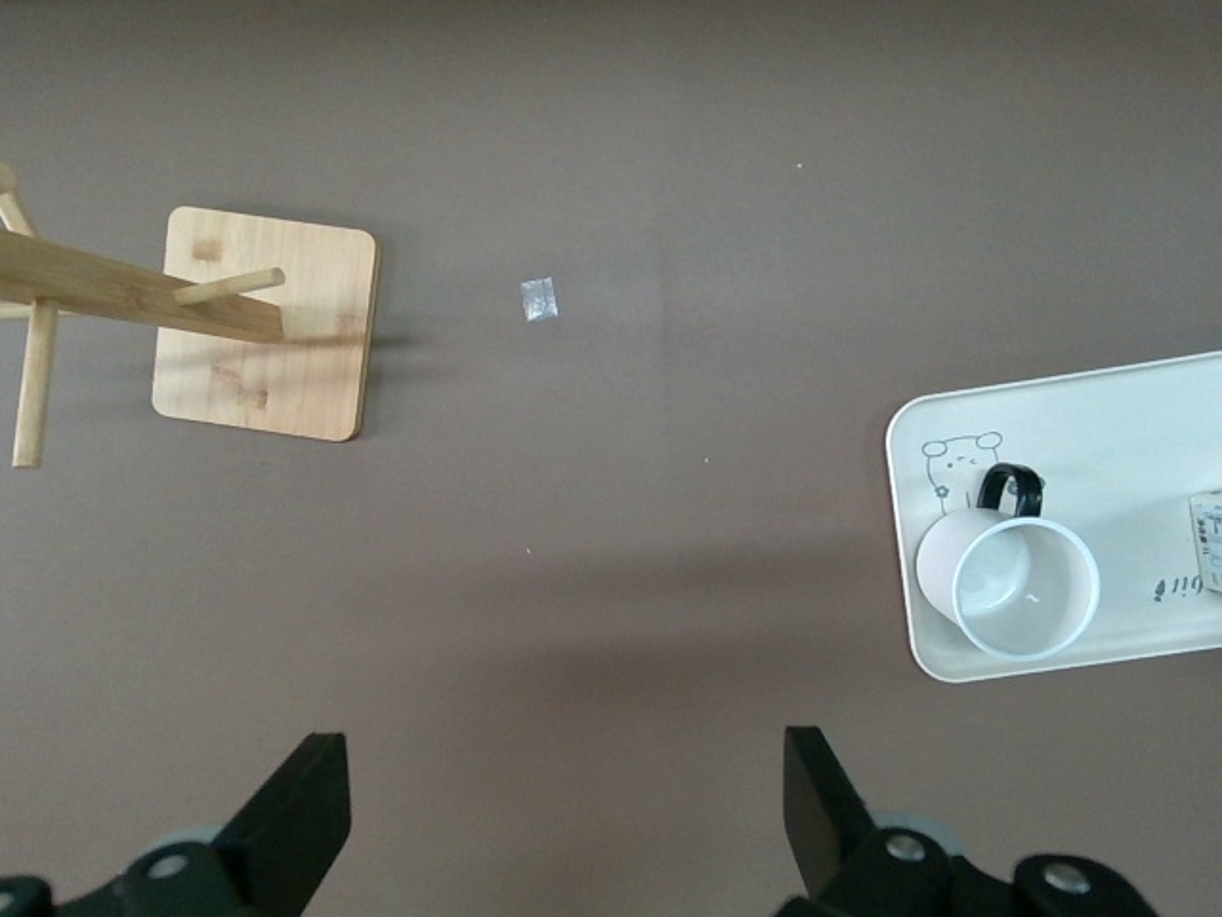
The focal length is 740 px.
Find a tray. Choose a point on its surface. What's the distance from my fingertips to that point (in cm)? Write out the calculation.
Where the fingertips would meet: at (570, 746), depth ≈ 16.4 cm
Tray: at (1121, 444), depth ≈ 54.7 cm
Forward = object depth - fingertip depth = 54.7 - 16.4 = 38.3 cm
Right of the fingertips ≈ 38.7 cm
Down from the fingertips ≈ -7.9 cm
Total distance = √(forward² + right² + down²) = √(38.3² + 38.7² + (-7.9)²) = 55.0 cm
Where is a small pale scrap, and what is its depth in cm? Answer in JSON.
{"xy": [537, 291], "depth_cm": 55.7}
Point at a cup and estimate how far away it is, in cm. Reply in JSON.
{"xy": [1012, 577], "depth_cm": 55.7}
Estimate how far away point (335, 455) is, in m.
0.570
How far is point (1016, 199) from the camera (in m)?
0.540
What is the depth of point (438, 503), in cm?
57.0
